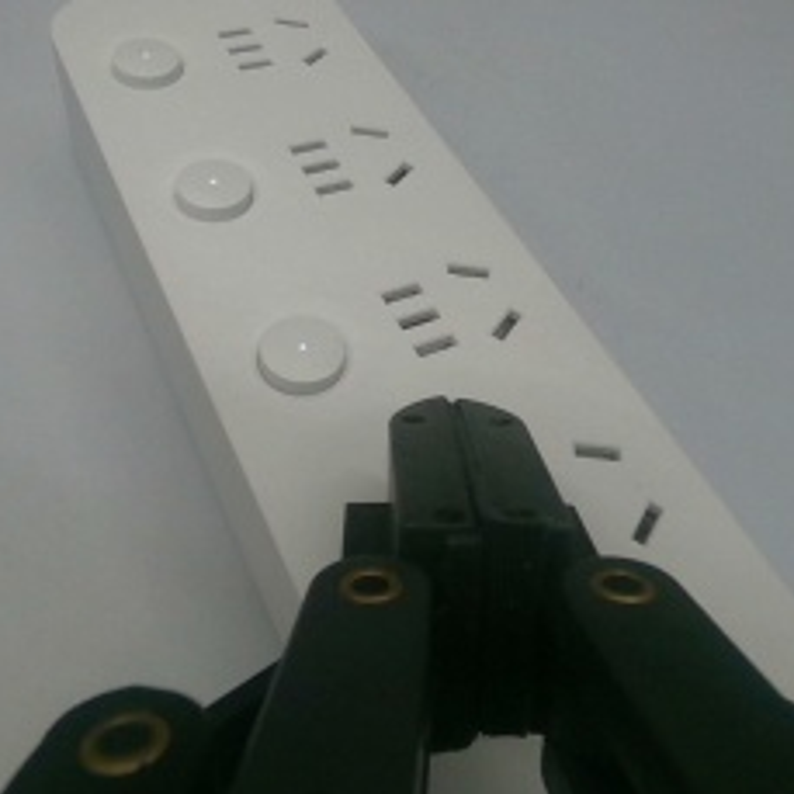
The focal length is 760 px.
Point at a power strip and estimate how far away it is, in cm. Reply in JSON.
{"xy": [344, 289], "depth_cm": 14.1}
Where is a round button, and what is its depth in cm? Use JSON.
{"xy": [303, 344], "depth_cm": 13.1}
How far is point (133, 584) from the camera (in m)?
0.136
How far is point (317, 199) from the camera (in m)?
0.153
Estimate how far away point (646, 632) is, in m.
0.063
